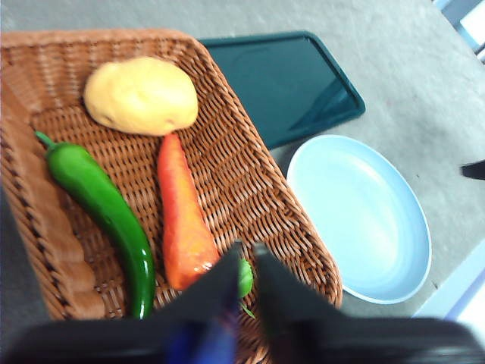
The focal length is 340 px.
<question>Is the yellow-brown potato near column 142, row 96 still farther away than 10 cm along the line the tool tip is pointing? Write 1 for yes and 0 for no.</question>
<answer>1</answer>
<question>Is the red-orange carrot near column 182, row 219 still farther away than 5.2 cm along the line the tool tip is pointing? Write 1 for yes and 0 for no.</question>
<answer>1</answer>
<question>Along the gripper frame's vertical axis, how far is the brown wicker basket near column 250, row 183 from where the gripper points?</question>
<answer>down: 3.9 cm</answer>
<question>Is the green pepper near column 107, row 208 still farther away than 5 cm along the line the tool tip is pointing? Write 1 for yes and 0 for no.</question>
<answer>1</answer>
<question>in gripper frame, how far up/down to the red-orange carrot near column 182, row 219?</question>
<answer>down: 4.9 cm</answer>
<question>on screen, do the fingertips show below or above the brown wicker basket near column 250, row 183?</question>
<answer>below</answer>
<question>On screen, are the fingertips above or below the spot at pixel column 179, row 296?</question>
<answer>above</answer>
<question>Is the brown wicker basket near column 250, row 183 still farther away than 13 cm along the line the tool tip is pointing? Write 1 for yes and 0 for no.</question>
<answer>1</answer>
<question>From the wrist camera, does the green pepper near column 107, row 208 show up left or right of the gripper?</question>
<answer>left</answer>
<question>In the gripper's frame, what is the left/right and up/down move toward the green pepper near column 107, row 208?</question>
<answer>left: 10.2 cm; down: 3.4 cm</answer>
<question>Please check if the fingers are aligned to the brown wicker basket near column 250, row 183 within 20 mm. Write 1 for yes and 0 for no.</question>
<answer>0</answer>
